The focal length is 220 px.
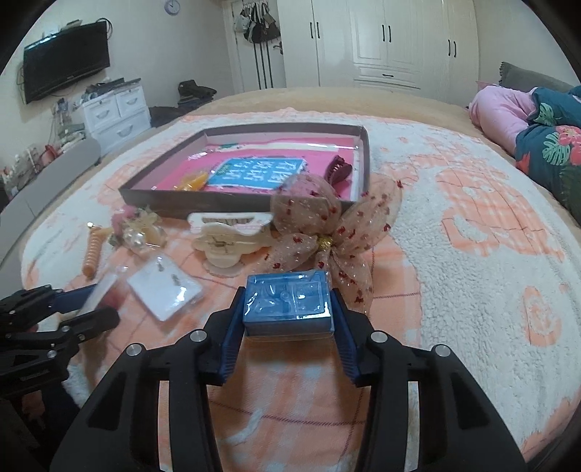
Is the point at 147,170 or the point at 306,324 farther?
the point at 147,170

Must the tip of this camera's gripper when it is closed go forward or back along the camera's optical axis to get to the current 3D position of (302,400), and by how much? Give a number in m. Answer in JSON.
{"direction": "back", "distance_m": 0.038}

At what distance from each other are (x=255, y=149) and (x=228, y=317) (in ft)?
1.054

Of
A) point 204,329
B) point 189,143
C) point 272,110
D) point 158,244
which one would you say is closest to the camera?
point 204,329

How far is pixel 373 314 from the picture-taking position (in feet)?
0.410

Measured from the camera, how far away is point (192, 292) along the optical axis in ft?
0.456

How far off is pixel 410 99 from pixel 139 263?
1389 millimetres

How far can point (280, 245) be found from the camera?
0.144 metres

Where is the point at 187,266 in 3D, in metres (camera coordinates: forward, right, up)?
(0.170, -0.083, -0.023)

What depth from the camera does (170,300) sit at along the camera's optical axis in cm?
13.3

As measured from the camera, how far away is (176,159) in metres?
0.332

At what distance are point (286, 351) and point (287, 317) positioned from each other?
0.105 feet

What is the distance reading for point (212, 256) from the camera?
6.65 inches

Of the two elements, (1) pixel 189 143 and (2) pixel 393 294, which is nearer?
(2) pixel 393 294

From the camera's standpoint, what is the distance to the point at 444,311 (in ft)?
0.378

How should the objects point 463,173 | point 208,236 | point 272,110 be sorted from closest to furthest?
point 208,236, point 463,173, point 272,110

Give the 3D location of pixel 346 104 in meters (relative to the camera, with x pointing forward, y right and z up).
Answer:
(0.676, 0.210, 0.481)

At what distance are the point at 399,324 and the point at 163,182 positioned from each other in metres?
0.355

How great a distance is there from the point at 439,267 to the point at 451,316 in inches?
1.75

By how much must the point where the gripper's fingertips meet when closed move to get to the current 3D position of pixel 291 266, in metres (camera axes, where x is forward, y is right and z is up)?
(0.010, 0.001, 0.019)

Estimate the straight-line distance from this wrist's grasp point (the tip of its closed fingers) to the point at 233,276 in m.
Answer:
0.053

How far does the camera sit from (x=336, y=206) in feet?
0.479

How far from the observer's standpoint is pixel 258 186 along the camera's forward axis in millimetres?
257

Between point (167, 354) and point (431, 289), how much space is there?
0.521 ft

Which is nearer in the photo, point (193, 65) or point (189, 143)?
point (189, 143)

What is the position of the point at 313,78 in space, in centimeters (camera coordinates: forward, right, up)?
(208.1, 29.0, 184.5)

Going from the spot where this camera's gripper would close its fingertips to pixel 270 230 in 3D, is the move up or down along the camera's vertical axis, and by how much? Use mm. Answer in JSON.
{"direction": "up", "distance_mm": 43}
